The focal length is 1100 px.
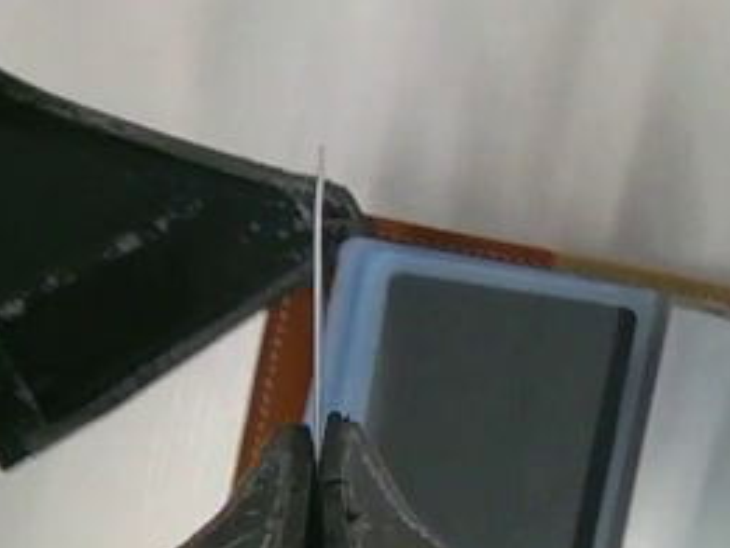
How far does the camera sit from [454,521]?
230 mm

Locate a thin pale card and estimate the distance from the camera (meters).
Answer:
[320, 283], 0.221 meters

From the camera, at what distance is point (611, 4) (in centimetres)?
25.2

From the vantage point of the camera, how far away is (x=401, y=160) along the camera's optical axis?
0.28 metres

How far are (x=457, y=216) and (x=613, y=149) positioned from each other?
0.04m

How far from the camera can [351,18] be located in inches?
11.68

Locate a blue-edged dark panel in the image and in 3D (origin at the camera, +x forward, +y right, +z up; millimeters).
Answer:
(502, 412), at (229, 29, -29)

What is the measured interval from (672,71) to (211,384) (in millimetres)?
156

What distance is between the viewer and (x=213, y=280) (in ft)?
0.68

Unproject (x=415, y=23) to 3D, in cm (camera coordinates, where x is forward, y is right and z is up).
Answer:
(28.4, 1.3, 6.4)

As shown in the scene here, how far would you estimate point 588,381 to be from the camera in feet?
0.75

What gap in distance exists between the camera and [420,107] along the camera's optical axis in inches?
11.06

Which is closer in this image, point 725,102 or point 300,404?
point 725,102

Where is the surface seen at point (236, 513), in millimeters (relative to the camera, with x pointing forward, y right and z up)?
(108, -13, -24)

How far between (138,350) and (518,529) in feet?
0.29

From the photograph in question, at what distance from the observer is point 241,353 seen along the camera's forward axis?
31.2 cm

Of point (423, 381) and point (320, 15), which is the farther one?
point (320, 15)

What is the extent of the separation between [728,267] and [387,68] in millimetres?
105

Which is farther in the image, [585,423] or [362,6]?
[362,6]
